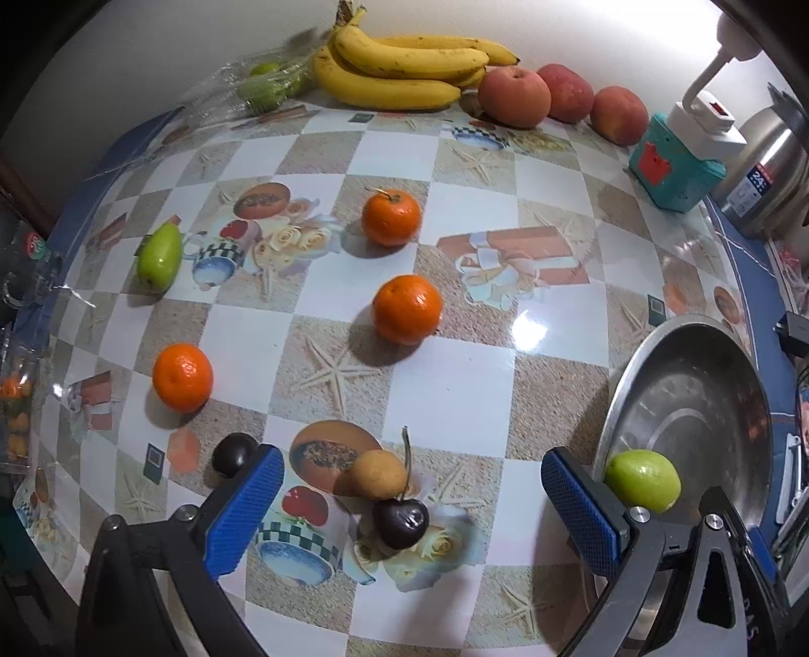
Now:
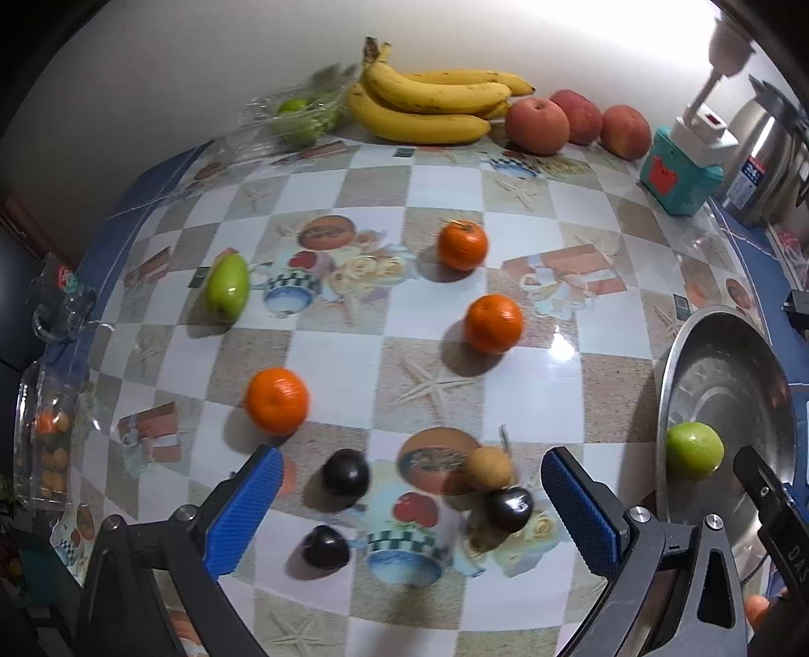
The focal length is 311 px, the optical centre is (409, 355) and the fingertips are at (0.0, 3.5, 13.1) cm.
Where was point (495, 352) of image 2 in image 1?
[403, 341]
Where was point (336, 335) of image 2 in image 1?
[249, 311]
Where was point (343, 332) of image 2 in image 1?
[255, 308]
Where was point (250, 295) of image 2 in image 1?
[181, 265]
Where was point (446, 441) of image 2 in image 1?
[341, 436]
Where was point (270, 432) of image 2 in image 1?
[174, 408]
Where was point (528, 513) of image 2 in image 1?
[422, 529]
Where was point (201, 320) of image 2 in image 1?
[139, 289]
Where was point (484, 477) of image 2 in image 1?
[368, 485]
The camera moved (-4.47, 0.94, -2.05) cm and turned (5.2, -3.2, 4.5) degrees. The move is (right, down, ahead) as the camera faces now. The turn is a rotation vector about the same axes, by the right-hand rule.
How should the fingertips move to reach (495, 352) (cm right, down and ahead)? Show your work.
Same point in image 1: (403, 341)
Lens distortion: small
With the camera's turn undone = (403, 341) rotated by (-5.2, 3.2, -4.5) degrees = (420, 369)
Shift in x = 420 - 495 = -75 px
Pixels from centre = 420 - 409 = 11 px
Depth = (focal length · move right - pixels from centre · move ahead) / shift = (311 · (-4.47) - 11 · (-2.05)) / (-75) = (-1390.17 - (-22.55)) / (-75) = -1367.62 / (-75) = 18.2 cm
Right of the camera = (x - centre x) · depth / focal length = (495 - 409) · 18.2 / 311 = 5.0 cm
Down from the camera = (y - centre y) · depth / focal length = (352 - 355) · 18.2 / 311 = -0.2 cm
Offset = (right, down, depth) - fingertips = (5.0, -0.2, 18.2) - (0.0, 3.5, 13.1) = (5.0, -3.7, 5.1) cm
Between the fingers? no
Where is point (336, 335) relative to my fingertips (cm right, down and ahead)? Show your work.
Same point in image 1: (249, 311)
Lens distortion: too large to triangulate
Depth by eye ≈ 20.7 cm
Right of the camera = (x - centre x) · depth / focal length = (336 - 409) · 20.7 / 311 = -4.9 cm
Down from the camera = (y - centre y) · depth / focal length = (335 - 355) · 20.7 / 311 = -1.3 cm
Offset = (right, down, depth) - fingertips = (-4.9, -1.3, 20.7) - (0.0, 3.5, 13.1) = (-4.9, -4.8, 7.6) cm
Between the fingers? no
